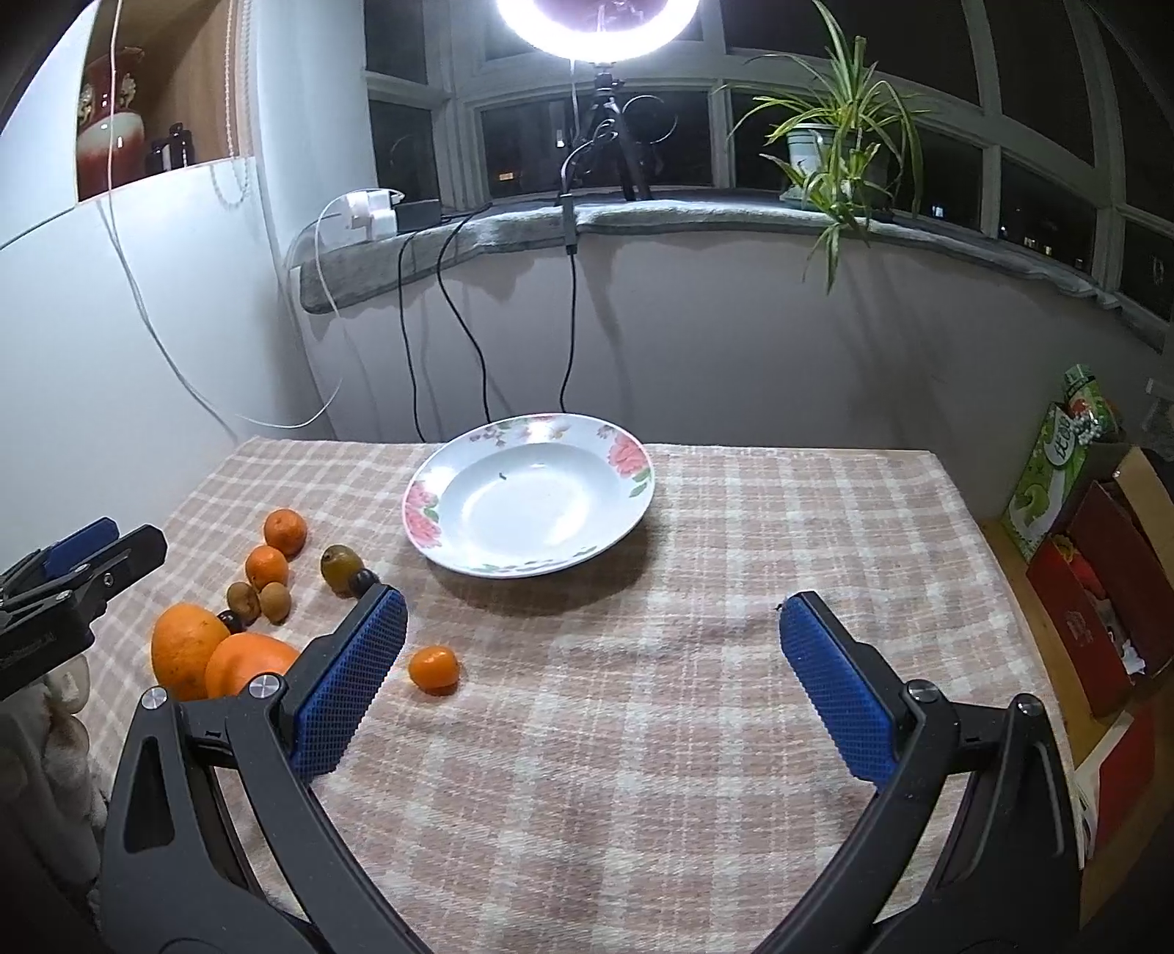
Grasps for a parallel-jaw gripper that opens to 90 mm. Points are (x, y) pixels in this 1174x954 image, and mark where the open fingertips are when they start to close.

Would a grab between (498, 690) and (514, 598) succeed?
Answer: No

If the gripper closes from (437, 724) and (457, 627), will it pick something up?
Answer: Yes

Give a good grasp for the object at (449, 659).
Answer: [[377, 675], [498, 658]]

